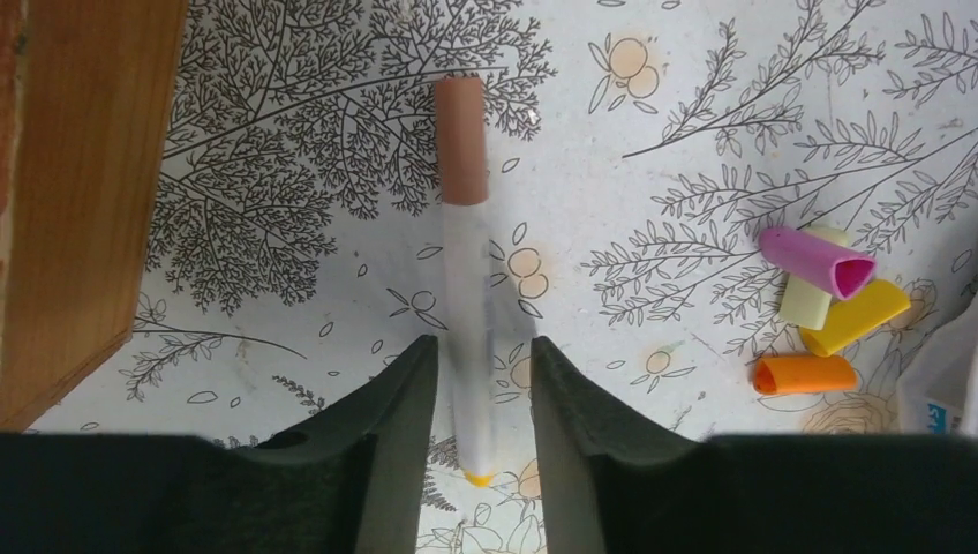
Prompt: Which side of the purple pen cap near (836, 268) is the brownish cap near (459, 109) on, right or left?
Response: Left.

Prompt: If a divider were set up midway between the brownish cap near (459, 109) and the purple pen cap near (836, 268), which compartment would the purple pen cap near (836, 268) end up in, from the camera's view: left or right?
Response: Right.

